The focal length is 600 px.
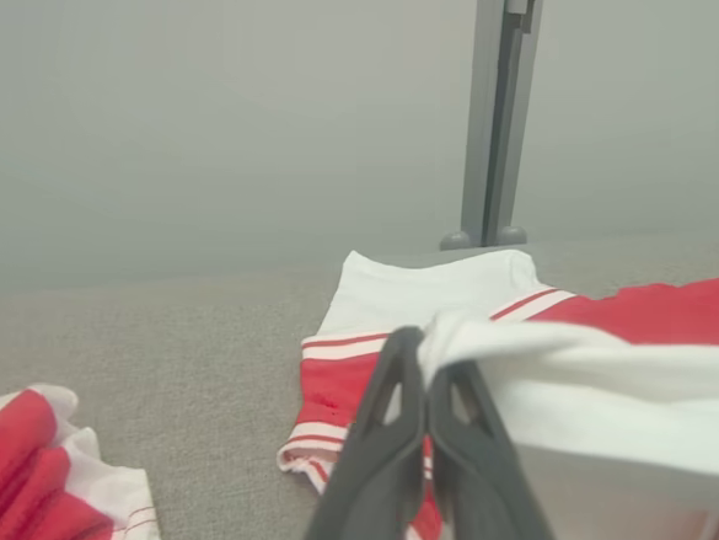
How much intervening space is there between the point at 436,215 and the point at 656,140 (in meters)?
0.285

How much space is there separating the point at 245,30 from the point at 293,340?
37.7 cm

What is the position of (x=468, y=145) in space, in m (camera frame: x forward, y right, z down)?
(0.672, 0.124, -0.140)

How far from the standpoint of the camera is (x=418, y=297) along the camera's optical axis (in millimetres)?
353

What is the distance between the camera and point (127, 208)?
2.139 ft

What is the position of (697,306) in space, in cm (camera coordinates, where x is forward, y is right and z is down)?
(32.4, 19.5, 2.1)

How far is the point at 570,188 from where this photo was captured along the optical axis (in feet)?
2.351

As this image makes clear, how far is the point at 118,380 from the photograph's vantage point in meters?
0.299

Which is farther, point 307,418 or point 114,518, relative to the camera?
point 307,418

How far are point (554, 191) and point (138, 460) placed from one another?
59.6 cm

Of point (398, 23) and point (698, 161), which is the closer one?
point (398, 23)

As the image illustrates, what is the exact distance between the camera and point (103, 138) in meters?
0.616

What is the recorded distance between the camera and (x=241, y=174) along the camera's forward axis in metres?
0.651

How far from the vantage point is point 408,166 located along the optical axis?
67.2 centimetres

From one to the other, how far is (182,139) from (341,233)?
0.626 ft

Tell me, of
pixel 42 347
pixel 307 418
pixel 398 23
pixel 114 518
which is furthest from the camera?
pixel 398 23

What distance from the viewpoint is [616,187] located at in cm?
72.1

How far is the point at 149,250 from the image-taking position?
678mm

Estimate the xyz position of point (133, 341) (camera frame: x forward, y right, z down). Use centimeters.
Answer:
(33.1, -11.8, 3.8)

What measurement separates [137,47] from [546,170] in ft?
1.467

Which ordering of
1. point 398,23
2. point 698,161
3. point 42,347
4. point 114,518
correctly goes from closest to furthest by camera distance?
point 114,518
point 42,347
point 398,23
point 698,161

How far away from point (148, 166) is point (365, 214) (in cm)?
22.9
